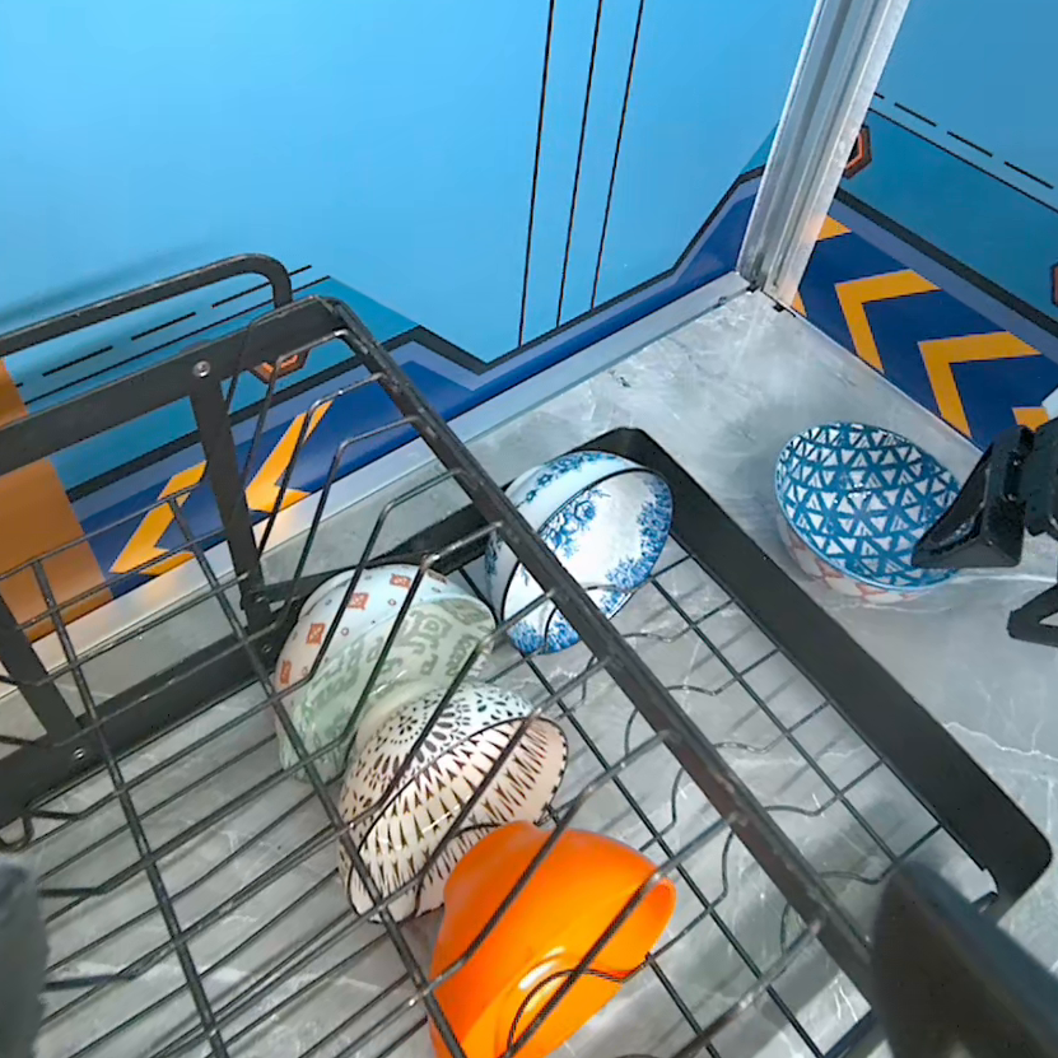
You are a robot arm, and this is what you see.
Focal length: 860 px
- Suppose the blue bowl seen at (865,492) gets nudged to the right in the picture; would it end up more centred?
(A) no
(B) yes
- A
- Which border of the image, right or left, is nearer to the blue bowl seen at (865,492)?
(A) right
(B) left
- A
